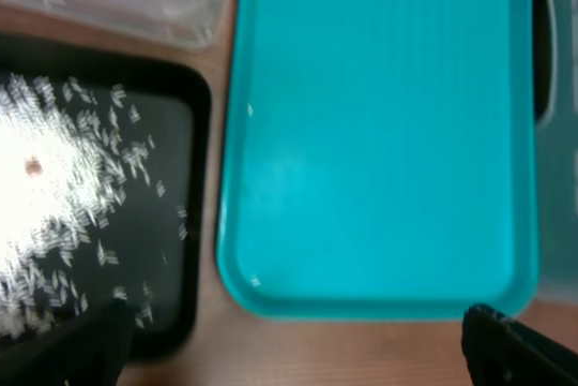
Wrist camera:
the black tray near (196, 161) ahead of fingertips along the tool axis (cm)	17
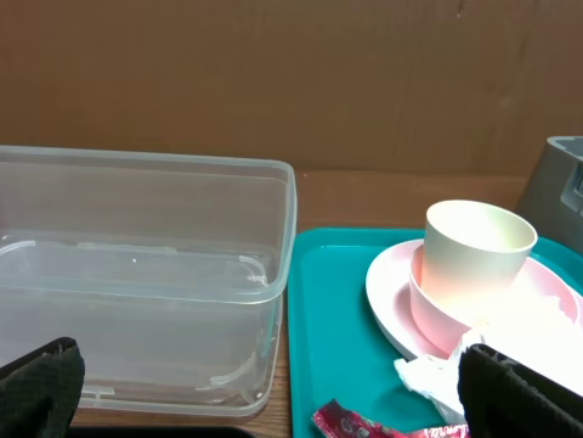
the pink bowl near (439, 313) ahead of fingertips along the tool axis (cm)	15
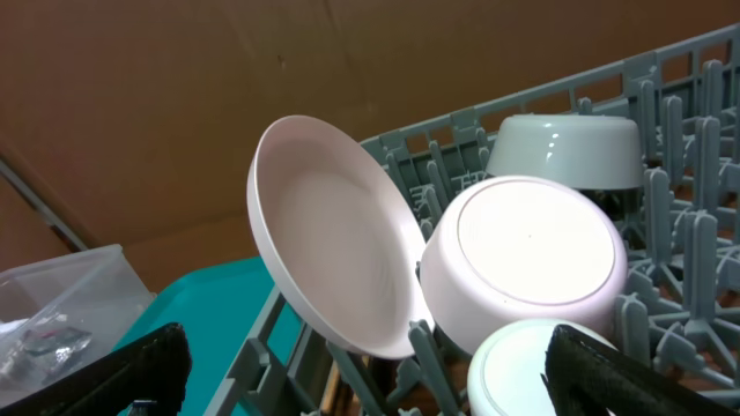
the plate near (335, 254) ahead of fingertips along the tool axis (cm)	15
